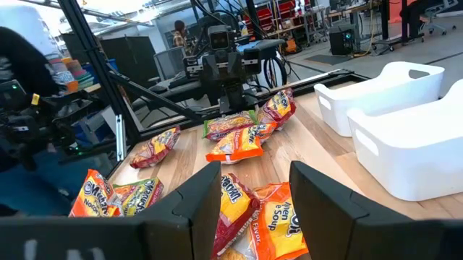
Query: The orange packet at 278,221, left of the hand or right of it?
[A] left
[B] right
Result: B
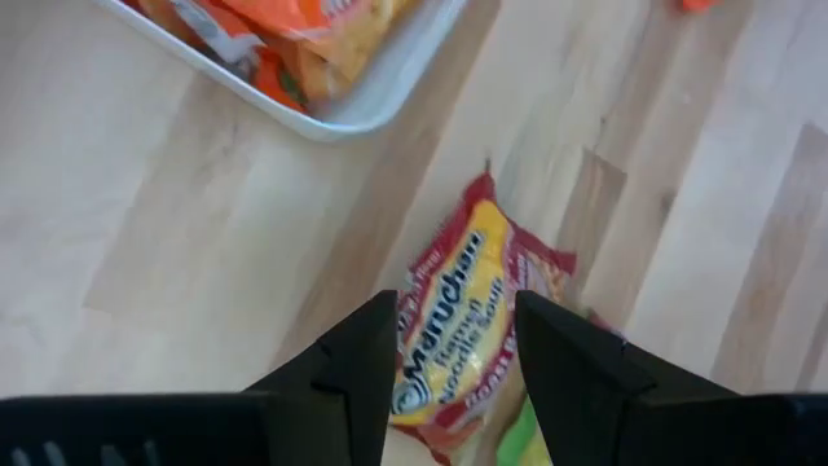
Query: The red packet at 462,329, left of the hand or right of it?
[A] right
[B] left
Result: A
